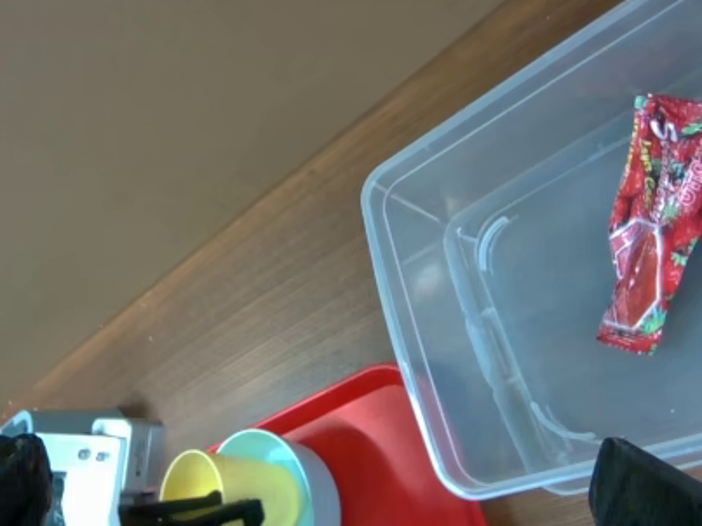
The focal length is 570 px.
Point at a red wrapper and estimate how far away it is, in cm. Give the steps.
Pixel: (683, 133)
Opposite edges: (626, 349), (697, 101)
Apparent size = sqrt((697 - 626)**2 + (349 - 101)**2) = 258 px
Physical size ~ 13.4 cm
Distance from the camera = focal length * physical size / apparent size = 570 * 13.4 / 258 = 29.6 cm
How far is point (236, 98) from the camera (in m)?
0.436
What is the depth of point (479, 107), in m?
0.293
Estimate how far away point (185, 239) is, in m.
0.580
